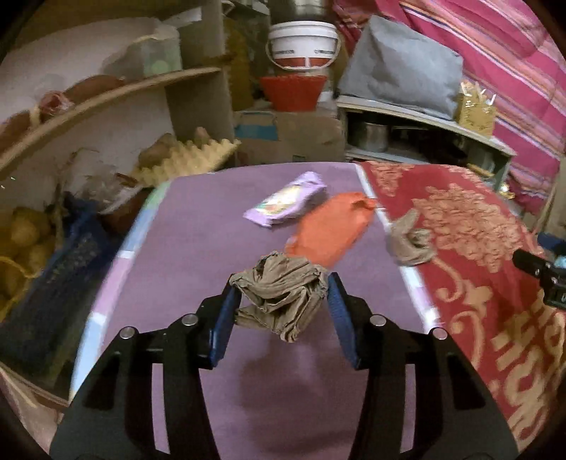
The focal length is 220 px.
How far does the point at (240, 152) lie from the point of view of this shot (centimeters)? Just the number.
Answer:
72.2
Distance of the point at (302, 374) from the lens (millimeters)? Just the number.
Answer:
138
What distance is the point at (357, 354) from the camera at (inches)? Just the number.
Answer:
2.4
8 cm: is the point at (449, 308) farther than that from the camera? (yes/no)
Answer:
yes
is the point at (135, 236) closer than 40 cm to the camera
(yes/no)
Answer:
yes
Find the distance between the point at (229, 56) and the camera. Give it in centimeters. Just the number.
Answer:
49.2
